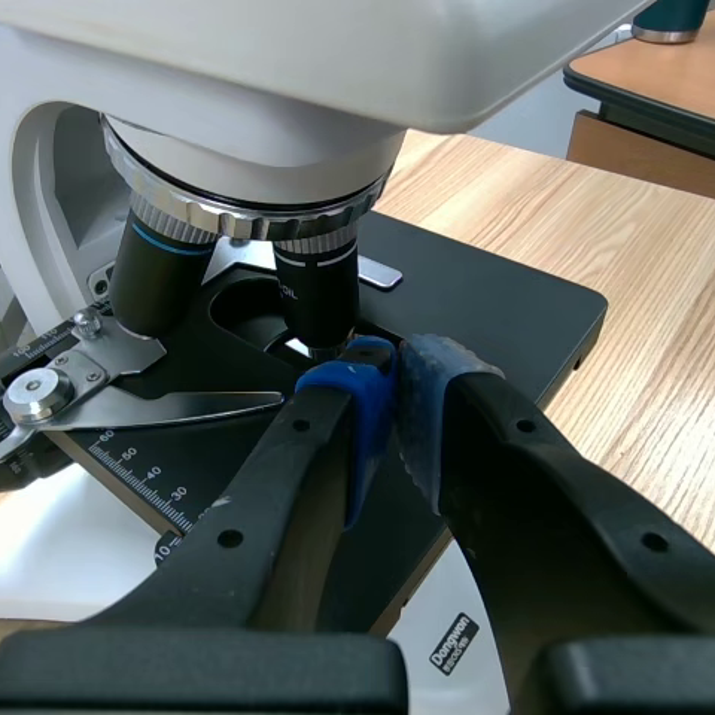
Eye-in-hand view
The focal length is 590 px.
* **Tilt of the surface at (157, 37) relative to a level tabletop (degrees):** 89°
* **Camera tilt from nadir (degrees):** 46°
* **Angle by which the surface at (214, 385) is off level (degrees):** 3°
